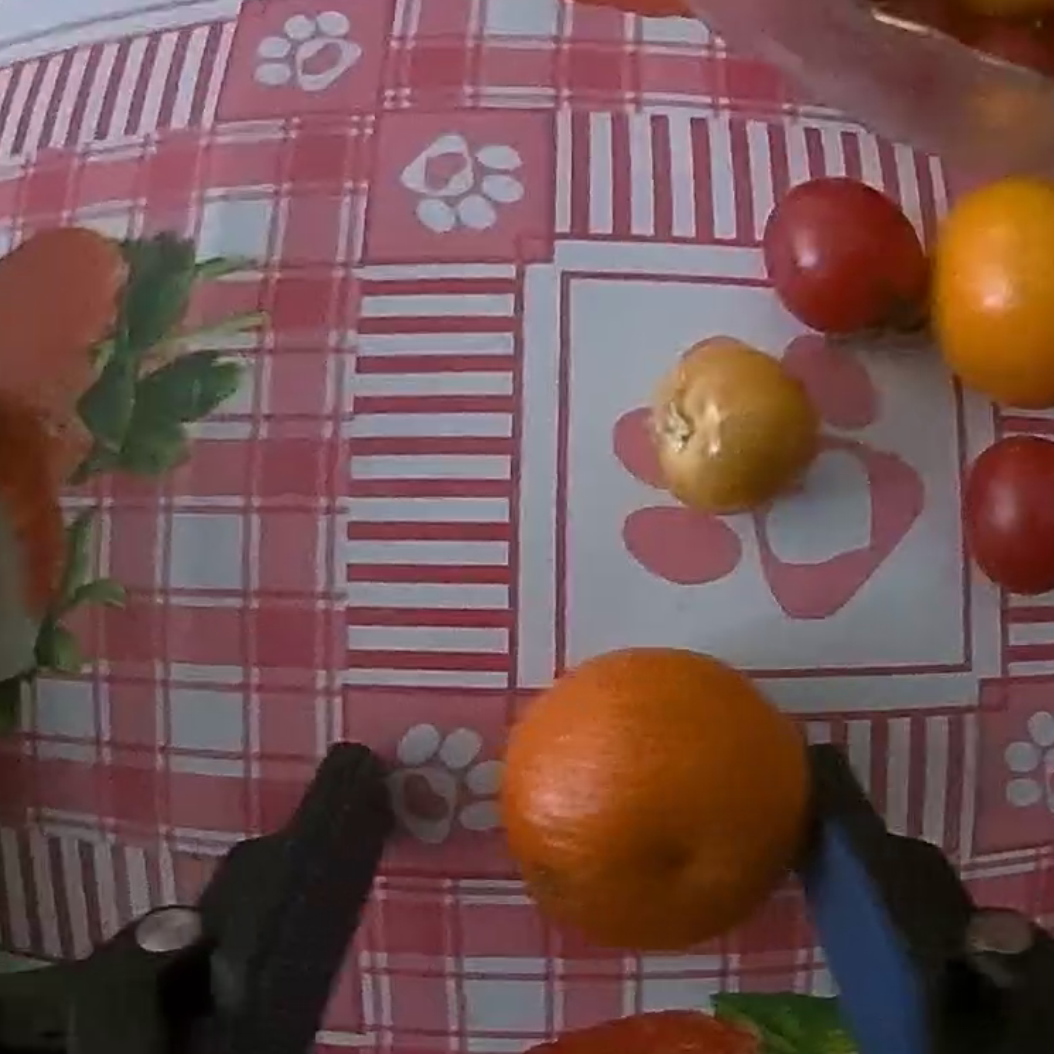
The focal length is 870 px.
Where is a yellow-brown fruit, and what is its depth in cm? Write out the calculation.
Position in the image: (732, 425)
Opposite edges: (668, 491), (787, 372)
Span in the image = sqrt((787 - 668)**2 + (491 - 372)**2) = 168 px
Real span ~ 2.3 cm
Distance = focal length * real span / span in the image = 870 * 2.3 / 168 = 11.9 cm
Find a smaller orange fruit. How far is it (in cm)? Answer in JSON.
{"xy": [1027, 290], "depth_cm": 10.8}
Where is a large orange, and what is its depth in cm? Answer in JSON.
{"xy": [648, 800], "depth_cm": 9.4}
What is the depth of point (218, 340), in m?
0.131
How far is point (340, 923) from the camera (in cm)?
9.3
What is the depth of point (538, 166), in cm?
13.6
